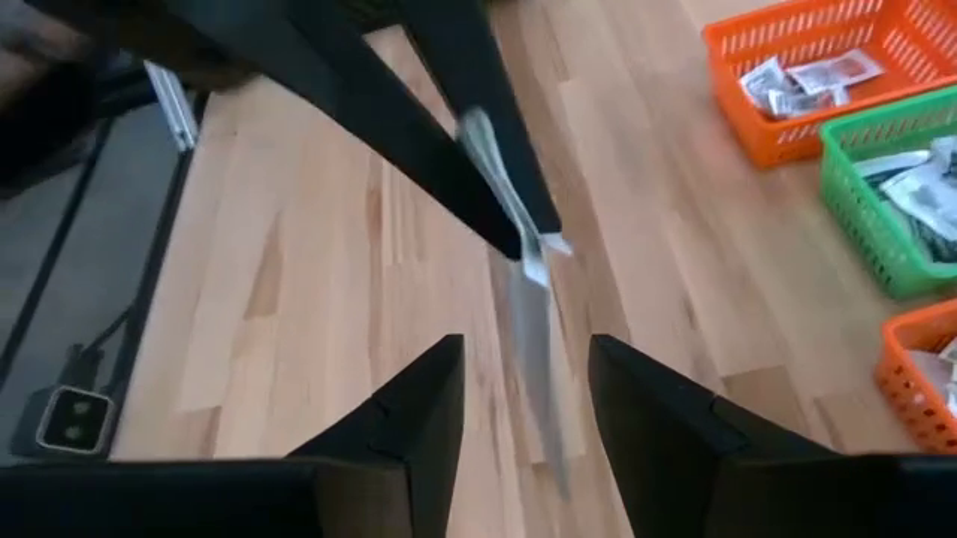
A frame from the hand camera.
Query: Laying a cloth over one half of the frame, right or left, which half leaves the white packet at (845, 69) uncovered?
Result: left
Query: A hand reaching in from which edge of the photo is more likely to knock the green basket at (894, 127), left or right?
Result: right
